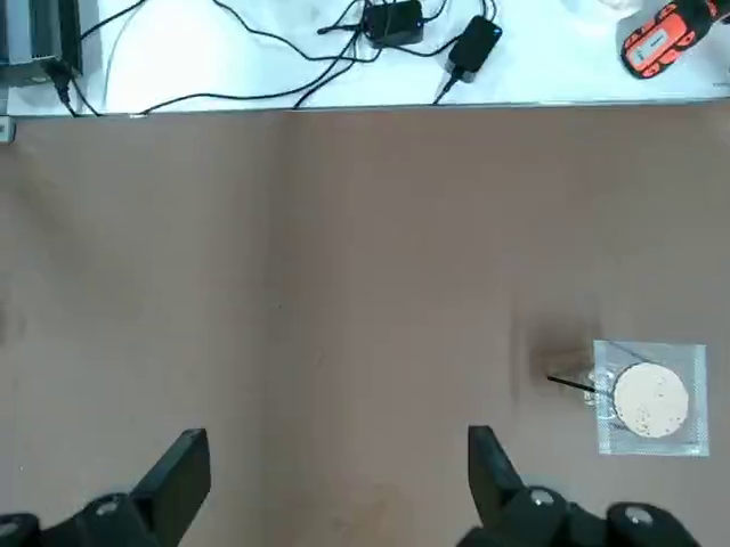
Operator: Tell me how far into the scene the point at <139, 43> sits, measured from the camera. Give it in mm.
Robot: 697 millimetres
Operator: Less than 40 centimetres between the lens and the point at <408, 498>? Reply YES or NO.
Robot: NO
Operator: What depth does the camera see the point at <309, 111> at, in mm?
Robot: 675 millimetres
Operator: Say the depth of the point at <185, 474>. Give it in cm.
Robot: 12.0 centimetres
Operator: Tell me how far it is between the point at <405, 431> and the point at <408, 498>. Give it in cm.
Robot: 9.1 centimetres
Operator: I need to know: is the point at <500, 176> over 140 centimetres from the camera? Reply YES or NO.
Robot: NO
